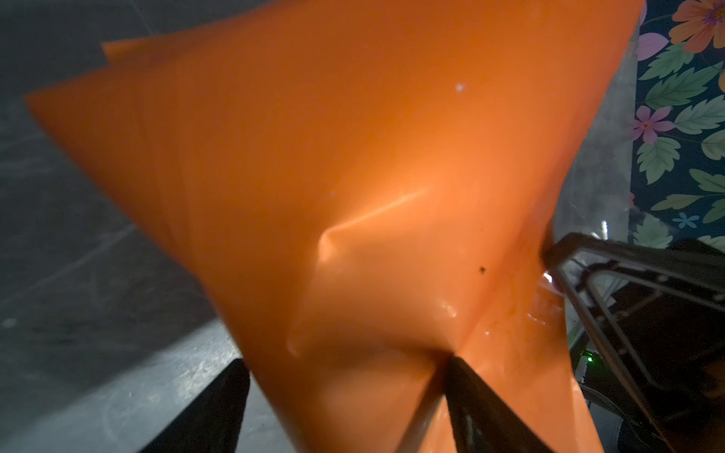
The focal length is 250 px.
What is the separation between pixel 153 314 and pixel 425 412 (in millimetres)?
101

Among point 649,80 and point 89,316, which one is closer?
point 89,316

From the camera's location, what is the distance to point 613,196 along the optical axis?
345mm

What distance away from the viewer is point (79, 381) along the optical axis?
84mm

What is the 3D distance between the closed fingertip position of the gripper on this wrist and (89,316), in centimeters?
9.0

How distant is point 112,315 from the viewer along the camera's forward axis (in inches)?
3.40

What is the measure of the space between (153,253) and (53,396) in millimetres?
52

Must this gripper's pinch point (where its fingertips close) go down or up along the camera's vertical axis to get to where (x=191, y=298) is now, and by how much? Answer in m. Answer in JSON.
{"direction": "up", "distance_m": 0.025}

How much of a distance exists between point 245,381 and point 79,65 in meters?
0.11

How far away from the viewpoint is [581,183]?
27.5 centimetres

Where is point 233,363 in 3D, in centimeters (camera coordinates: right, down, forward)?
(-4.1, 4.5, 8.9)

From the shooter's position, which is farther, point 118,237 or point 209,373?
point 209,373

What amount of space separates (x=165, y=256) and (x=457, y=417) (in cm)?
11.4

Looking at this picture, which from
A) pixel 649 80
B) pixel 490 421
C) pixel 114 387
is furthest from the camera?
pixel 649 80

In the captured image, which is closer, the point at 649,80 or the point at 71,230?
the point at 71,230

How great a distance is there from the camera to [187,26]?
84 millimetres

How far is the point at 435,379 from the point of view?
0.09 m

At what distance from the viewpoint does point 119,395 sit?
0.09m

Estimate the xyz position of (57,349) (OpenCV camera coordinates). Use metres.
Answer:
(-0.094, 0.037, 0.081)

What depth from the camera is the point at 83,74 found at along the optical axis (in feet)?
0.25

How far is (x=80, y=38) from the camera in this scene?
7.4 cm

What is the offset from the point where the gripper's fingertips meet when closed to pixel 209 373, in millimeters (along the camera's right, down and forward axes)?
(-59, 6, 10)

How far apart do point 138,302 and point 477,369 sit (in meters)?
0.13

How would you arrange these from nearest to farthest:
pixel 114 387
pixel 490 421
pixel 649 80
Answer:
pixel 490 421 < pixel 114 387 < pixel 649 80

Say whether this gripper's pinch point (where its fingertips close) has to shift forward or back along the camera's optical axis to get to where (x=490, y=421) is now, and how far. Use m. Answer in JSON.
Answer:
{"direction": "back", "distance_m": 0.030}

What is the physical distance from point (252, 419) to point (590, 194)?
15.40 inches

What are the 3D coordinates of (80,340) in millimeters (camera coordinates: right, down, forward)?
(-89, 35, 83)
